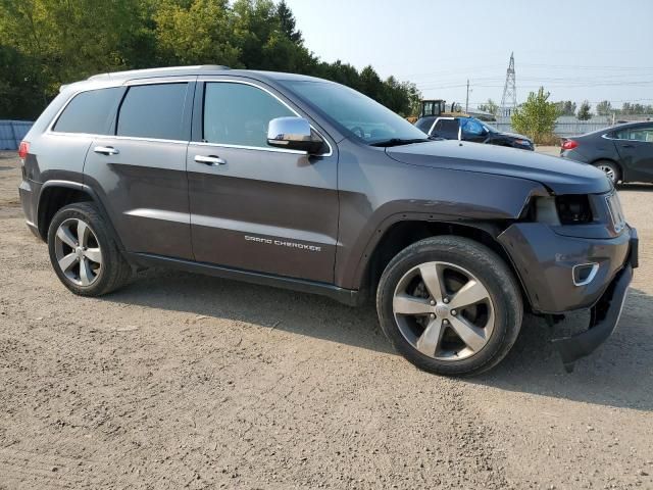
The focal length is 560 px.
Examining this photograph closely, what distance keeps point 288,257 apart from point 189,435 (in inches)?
52.5

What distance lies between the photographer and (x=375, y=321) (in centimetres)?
425

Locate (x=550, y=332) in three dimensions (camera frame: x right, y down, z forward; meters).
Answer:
(1.57, 0.61, 3.93)

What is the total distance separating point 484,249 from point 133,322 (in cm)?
261

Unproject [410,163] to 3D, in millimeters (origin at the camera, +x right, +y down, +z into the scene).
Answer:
(493, -475, 3291)

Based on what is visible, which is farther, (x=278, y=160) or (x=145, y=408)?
(x=278, y=160)

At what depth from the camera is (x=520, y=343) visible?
3.76m

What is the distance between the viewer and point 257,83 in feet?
12.7

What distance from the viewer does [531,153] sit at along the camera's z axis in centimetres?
375

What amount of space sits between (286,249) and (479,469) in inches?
70.1

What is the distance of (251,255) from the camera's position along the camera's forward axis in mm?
3812

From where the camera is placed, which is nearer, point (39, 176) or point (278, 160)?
point (278, 160)

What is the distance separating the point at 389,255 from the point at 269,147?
3.46 ft

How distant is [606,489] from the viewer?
2342 mm

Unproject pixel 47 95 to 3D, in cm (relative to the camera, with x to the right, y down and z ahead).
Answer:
(-1704, -913, 3434)

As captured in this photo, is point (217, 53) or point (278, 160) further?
point (217, 53)

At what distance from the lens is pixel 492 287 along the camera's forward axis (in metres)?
3.09

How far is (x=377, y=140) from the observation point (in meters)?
3.72

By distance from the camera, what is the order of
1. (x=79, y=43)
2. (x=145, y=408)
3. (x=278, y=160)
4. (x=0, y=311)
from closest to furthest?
(x=145, y=408), (x=278, y=160), (x=0, y=311), (x=79, y=43)

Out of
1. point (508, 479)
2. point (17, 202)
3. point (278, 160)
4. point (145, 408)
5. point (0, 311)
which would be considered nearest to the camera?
point (508, 479)

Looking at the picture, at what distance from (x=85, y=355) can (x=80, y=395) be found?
55 cm

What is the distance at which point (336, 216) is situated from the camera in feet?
11.4

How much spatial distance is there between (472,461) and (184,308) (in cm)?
270
